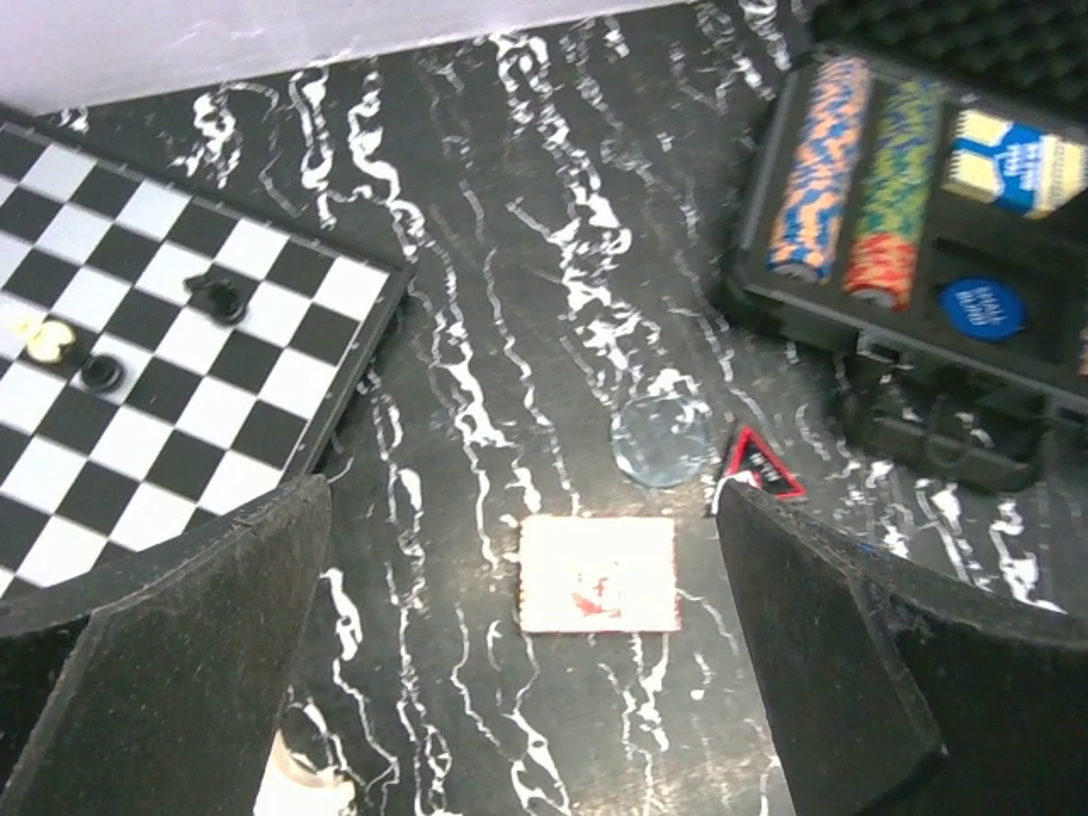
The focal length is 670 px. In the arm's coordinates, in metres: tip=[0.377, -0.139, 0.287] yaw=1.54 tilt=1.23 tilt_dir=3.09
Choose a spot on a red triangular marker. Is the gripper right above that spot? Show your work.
Red triangular marker: pixel (753, 463)
Where the gripper would land: (487, 597)
Error right in the image ≈ 0.167 m
Error up in the image ≈ 0.085 m
Image right, in the arm's axes = (cos(yaw), sin(yaw)) = (cos(1.54), sin(1.54)) = (0.031, 1.000)
Image up, in the arm's axes = (-sin(yaw), cos(yaw)) = (-1.000, 0.031)
Move = error right × image right + error up × image up = 0.167 × (0.031, 1.000) + 0.085 × (-1.000, 0.031) = (-0.080, 0.170) m
New position = tip + move = (0.377, -0.139) + (-0.080, 0.170) = (0.297, 0.031) m
Distance to move = √((-0.080)² + 0.170²) = 0.188 m
Lined up (within 0.02 m)? 0.188 ≥ 0.02, so no
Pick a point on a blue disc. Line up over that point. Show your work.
Blue disc: pixel (980, 306)
Where the gripper would land: (487, 597)
Error right in the image ≈ 0.317 m
Error up in the image ≈ 0.185 m
Image right, in the arm's axes = (cos(yaw), sin(yaw)) = (cos(1.54), sin(1.54)) = (0.031, 1.000)
Image up, in the arm's axes = (-sin(yaw), cos(yaw)) = (-1.000, 0.031)
Move = error right × image right + error up × image up = 0.317 × (0.031, 1.000) + 0.185 × (-1.000, 0.031) = (-0.175, 0.323) m
New position = tip + move = (0.377, -0.139) + (-0.175, 0.323) = (0.202, 0.184) m
Distance to move = √((-0.175)² + 0.323²) = 0.367 m
Lined up before moving (within 0.02 m)? 0.367 ≥ 0.02, so no
